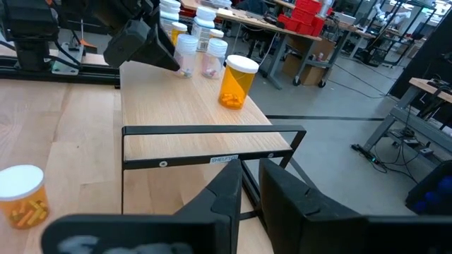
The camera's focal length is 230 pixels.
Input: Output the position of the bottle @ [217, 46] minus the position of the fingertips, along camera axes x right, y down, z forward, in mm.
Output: (-26, -151, 263)
